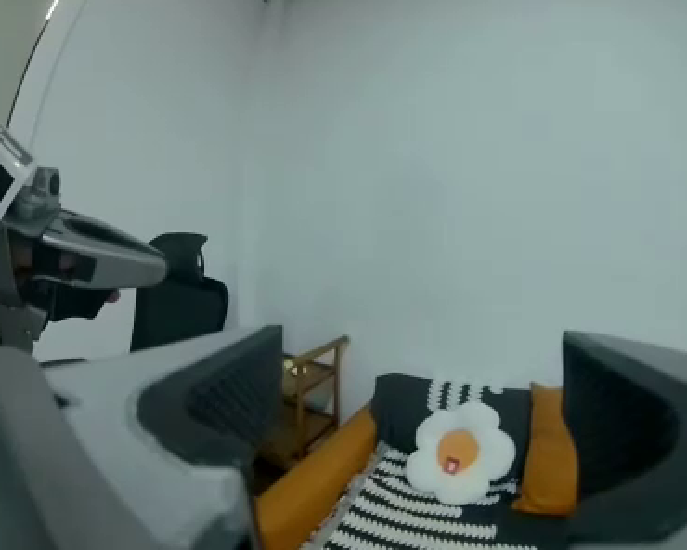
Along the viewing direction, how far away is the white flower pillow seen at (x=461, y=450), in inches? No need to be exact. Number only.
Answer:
30
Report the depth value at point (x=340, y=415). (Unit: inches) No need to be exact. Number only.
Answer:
47
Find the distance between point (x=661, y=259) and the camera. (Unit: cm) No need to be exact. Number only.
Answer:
52
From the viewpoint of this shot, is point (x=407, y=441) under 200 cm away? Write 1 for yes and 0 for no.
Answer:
1
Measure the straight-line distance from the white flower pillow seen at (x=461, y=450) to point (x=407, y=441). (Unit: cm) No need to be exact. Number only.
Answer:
20
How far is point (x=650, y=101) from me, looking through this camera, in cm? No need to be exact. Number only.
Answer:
44
